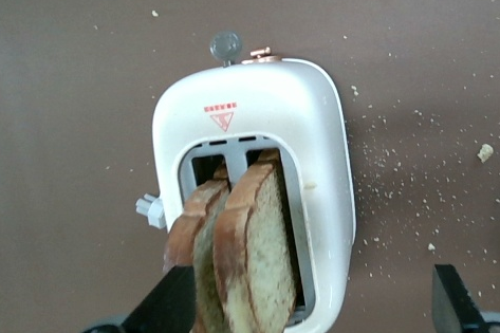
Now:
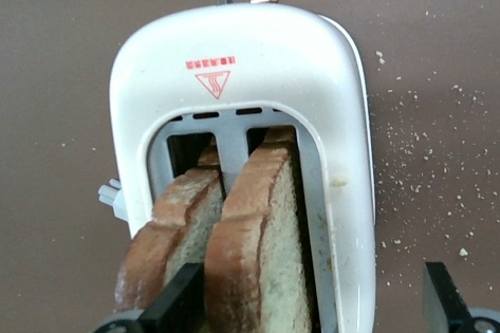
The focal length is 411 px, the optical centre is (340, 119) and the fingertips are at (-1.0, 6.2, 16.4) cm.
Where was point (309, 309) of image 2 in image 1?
[293, 280]
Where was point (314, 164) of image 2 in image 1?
[293, 174]
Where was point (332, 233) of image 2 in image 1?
[307, 222]
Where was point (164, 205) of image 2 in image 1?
[191, 203]
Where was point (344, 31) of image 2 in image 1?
[323, 72]
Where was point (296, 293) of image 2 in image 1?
[281, 266]
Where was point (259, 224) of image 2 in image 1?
[247, 212]
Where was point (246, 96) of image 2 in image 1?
[245, 129]
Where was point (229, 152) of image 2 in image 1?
[235, 168]
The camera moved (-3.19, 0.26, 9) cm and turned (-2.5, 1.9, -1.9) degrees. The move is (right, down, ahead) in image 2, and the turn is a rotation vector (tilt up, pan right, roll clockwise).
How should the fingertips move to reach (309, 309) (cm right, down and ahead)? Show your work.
Same point in image 1: (293, 280)
Lens distortion: small
With the camera's turn undone = (293, 280) rotated by (2.5, -1.9, 1.9) degrees = (275, 258)
Disparity in y = 258 - 309 = -51 px
Pixels from centre = 258 - 119 = 139 px
Depth = (focal length × move down - pixels from centre × move ahead) / disparity = (411 × 0.26 - 139 × 9) / (-51) = (106.86 - 1251) / (-51) = -1144.14 / (-51) = 22.4 cm
Right of the camera = (x - centre x) × depth / focal length = (309 - 340) × 22.4 / 411 = -1.7 cm
Down from the camera = (y - centre y) × depth / focal length = (309 - 119) × 22.4 / 411 = 10.4 cm
From the fingertips = (right, down, depth) - fingertips = (-1.7, 10.4, 22.4) - (-1.0, 6.2, 16.4) = (-0.7, 4.2, 6.0) cm
Between the fingers? no
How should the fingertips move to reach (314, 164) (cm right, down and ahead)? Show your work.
Same point in image 1: (293, 174)
Lens distortion: small
With the camera's turn undone = (293, 174) rotated by (2.5, -1.9, 1.9) degrees = (278, 154)
Disparity in x = 278 - 314 = -36 px
Pixels from centre = 278 - 340 = -62 px
Depth = (focal length × move right - pixels from centre × move ahead) / disparity = (411 × (-3.19) - (-62) × 9) / (-36) = (-1311.09 - (-558)) / (-36) = -753.09 / (-36) = 20.9 cm
Right of the camera = (x - centre x) × depth / focal length = (314 - 340) × 20.9 / 411 = -1.3 cm
Down from the camera = (y - centre y) × depth / focal length = (164 - 119) × 20.9 / 411 = 2.3 cm
From the fingertips = (right, down, depth) - fingertips = (-1.3, 2.3, 20.9) - (-1.0, 6.2, 16.4) = (-0.3, -3.9, 4.5) cm
Between the fingers? no
